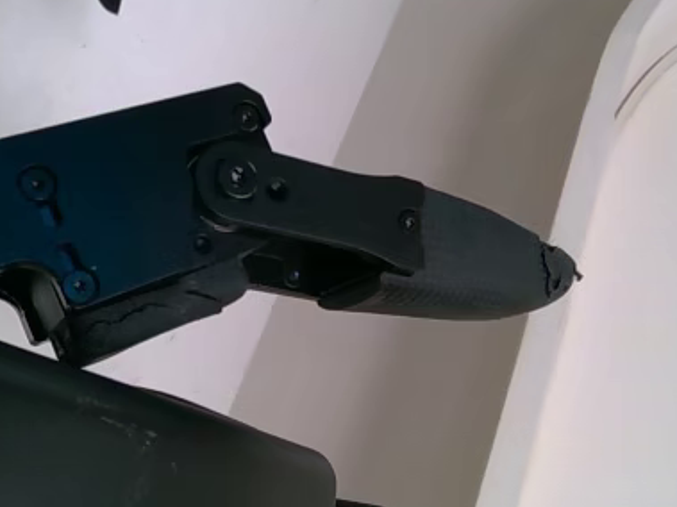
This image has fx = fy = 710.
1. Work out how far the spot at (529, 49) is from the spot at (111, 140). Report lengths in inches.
About 31 inches, straight-line.
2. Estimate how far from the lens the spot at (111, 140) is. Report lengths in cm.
That's 8 centimetres.
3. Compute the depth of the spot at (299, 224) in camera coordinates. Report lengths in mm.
Its depth is about 88 millimetres.
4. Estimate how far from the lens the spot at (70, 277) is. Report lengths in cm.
Around 7 centimetres.
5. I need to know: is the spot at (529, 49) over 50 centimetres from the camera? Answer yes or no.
yes
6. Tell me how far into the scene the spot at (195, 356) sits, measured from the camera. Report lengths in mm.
Roughly 574 millimetres from the viewpoint.
